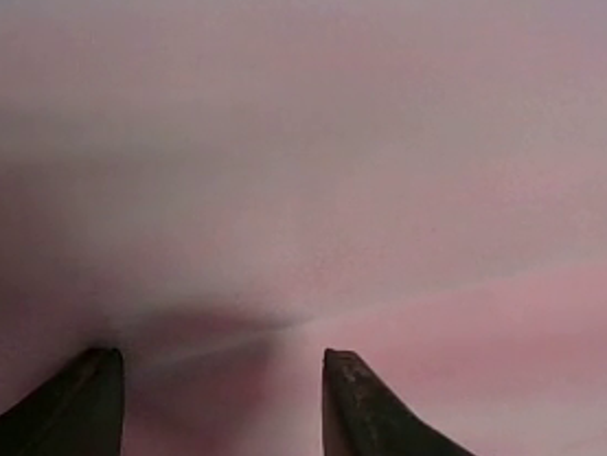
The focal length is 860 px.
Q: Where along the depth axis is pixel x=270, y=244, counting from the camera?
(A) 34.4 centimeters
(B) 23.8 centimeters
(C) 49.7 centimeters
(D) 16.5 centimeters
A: (D) 16.5 centimeters
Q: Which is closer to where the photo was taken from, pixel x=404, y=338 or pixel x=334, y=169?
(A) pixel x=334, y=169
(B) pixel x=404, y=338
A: (A) pixel x=334, y=169
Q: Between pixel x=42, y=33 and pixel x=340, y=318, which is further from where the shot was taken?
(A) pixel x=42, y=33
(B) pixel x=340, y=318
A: (B) pixel x=340, y=318
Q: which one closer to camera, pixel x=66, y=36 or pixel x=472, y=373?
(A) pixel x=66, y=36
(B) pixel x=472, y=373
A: (A) pixel x=66, y=36
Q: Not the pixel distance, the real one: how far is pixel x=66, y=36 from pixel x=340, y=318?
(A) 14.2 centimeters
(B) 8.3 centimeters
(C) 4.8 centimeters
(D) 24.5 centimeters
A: (B) 8.3 centimeters
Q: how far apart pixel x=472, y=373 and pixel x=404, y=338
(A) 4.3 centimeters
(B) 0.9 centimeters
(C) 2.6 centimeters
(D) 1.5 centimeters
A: (C) 2.6 centimeters
